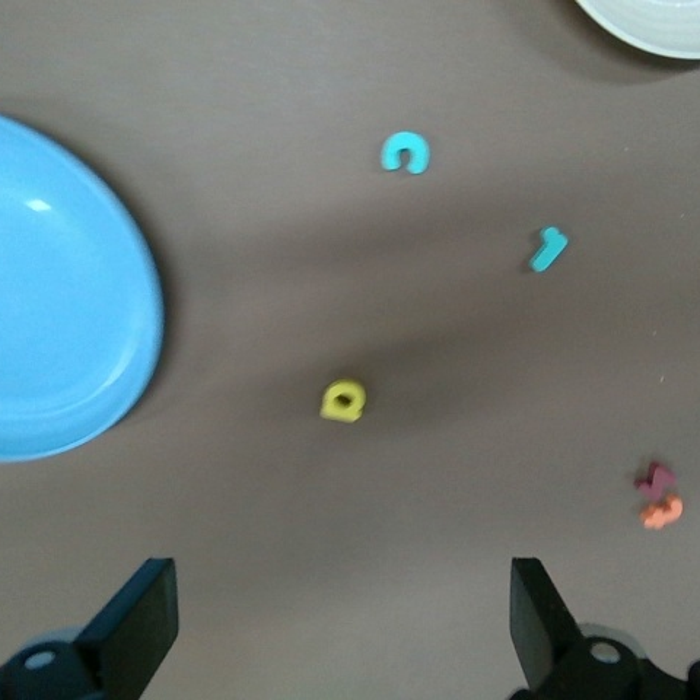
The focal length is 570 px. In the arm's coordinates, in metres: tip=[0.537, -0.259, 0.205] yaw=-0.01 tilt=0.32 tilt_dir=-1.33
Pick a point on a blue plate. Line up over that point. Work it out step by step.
Blue plate: at (12, 286)
Where the gripper would land: (336, 332)
Gap right in the picture ≈ -0.181 m
Gap up in the picture ≈ 0.040 m
Picture right, in the arm's axes = (cos(yaw), sin(yaw)) = (cos(-0.01), sin(-0.01)) = (1.000, -0.010)
Picture up, in the arm's axes = (-sin(yaw), cos(yaw)) = (0.010, 1.000)
Move = gap right × picture right + gap up × picture up = -0.181 × (1.000, -0.010) + 0.040 × (0.010, 1.000) = (-0.181, 0.042) m
Target = tip + move = (0.537, -0.259) + (-0.181, 0.042) = (0.356, -0.217) m
Distance to move = √((-0.181)² + 0.042²) = 0.186 m
Lined up to begin with (within 0.02 m)? 0.186 ≥ 0.02, so no
